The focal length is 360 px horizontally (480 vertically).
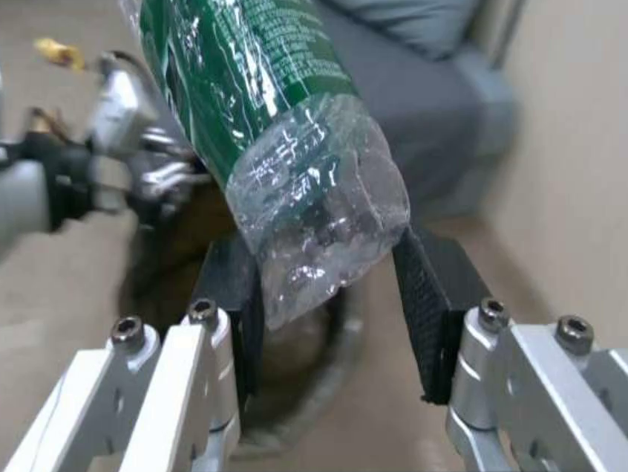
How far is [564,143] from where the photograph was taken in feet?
2.45

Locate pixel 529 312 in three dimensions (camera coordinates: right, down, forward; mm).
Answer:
(523, 140, 889)

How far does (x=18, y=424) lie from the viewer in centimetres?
59.8

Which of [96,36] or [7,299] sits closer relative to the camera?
[7,299]

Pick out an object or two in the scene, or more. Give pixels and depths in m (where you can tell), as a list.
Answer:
- small yellow scrap (53, 50): 1.321 m
- bottle (269, 79)

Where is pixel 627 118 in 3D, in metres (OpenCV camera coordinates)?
(0.548, -0.154, 0.643)

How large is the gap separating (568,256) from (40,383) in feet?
3.52

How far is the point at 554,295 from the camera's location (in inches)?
32.23

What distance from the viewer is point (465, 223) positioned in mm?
1057

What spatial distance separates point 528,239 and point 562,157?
0.548 feet

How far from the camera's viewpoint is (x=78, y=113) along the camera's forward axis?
3.719 feet

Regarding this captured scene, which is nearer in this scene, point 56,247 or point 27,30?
point 56,247

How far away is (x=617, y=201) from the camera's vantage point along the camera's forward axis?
670 mm

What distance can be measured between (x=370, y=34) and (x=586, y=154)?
0.57m

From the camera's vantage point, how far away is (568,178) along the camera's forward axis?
74.9 centimetres

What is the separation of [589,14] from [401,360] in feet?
2.02

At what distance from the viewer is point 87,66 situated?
1.30m

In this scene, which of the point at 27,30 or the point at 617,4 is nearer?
the point at 617,4
